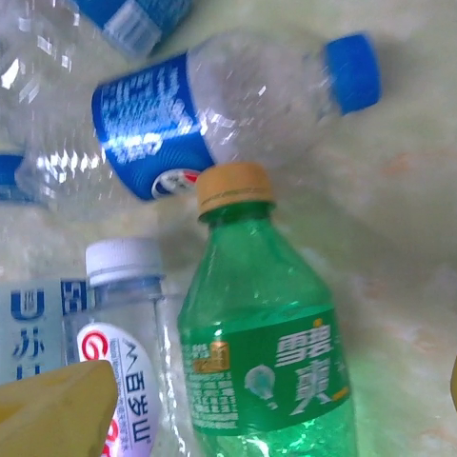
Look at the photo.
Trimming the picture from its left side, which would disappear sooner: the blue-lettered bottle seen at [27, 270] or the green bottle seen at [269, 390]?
the blue-lettered bottle
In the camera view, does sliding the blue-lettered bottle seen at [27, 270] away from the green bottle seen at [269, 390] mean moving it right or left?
left
